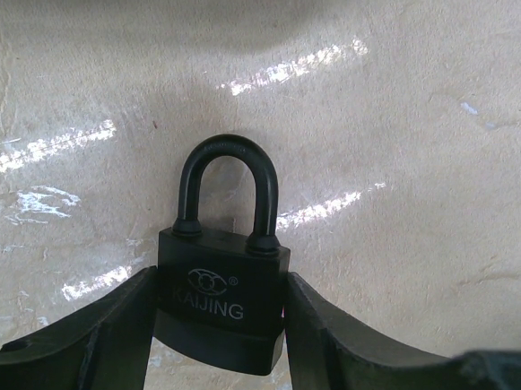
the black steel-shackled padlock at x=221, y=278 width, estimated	5.1 cm.
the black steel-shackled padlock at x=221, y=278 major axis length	8.8 cm.
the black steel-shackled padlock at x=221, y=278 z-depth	12.9 cm.
